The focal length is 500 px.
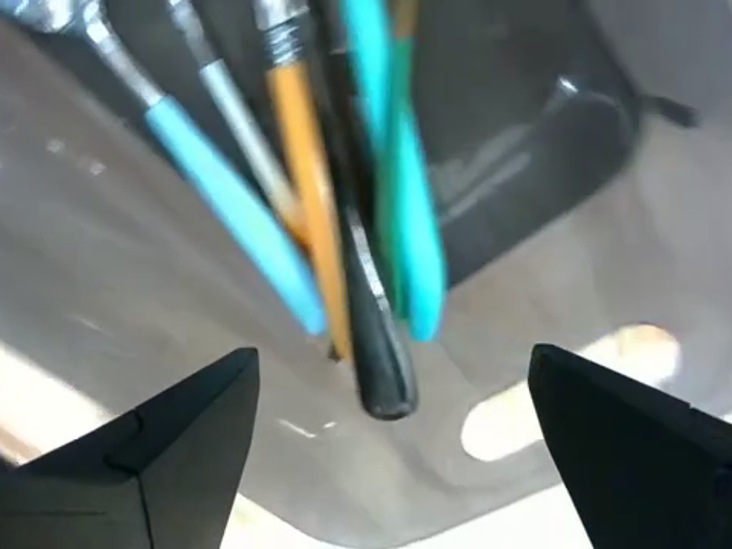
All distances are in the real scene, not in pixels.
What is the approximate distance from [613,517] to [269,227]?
118 millimetres

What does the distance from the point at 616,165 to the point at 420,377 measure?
0.355 feet

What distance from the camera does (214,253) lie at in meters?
0.18

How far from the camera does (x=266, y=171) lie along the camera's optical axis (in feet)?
0.50

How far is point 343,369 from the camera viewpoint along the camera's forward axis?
208mm

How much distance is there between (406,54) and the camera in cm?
12.7

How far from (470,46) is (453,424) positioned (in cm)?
15.6

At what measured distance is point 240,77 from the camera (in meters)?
0.14

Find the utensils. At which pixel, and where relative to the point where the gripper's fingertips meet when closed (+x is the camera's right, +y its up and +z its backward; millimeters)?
(293, 229), offset (-30, 34, -47)

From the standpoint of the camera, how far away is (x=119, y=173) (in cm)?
16.4

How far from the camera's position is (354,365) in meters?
0.16

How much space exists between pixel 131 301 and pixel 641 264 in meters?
0.19

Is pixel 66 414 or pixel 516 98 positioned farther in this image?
pixel 66 414

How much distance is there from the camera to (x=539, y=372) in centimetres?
10.3

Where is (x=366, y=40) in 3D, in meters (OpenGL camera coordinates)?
(0.000, 0.058, -0.123)

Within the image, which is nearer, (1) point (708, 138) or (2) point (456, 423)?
(1) point (708, 138)

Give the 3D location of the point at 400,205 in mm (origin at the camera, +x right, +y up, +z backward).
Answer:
(9, 19, -138)

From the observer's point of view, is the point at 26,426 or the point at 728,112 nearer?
the point at 728,112
